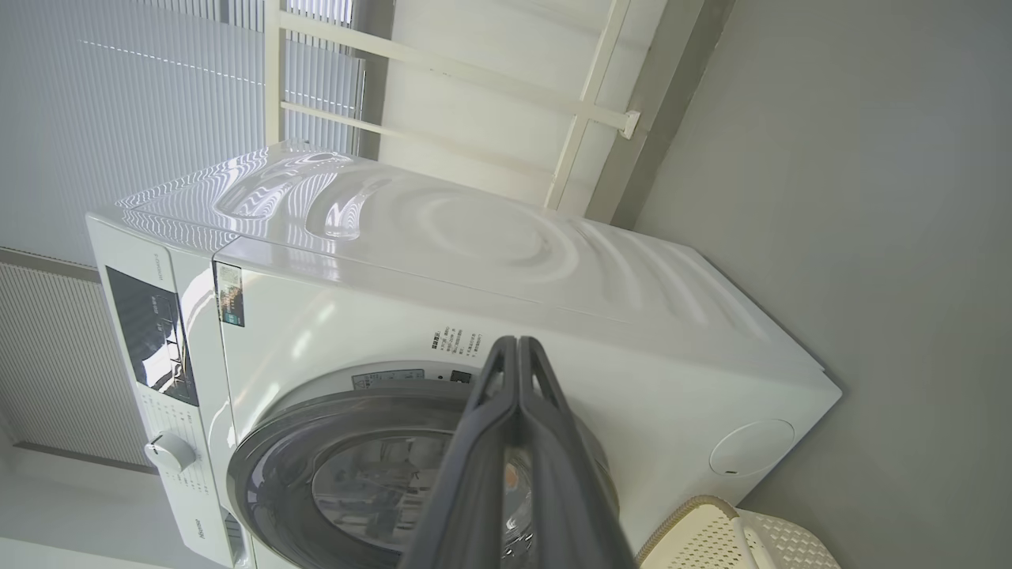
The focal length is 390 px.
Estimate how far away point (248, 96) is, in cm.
104.0
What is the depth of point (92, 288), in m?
1.306
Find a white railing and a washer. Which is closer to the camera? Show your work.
White railing: at (282, 20), depth ≈ 88.0 cm
Washer: at (321, 277), depth ≈ 34.2 cm
Comparison: 34.2 < 88.0
Closer to the camera: washer
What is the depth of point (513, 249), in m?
0.504
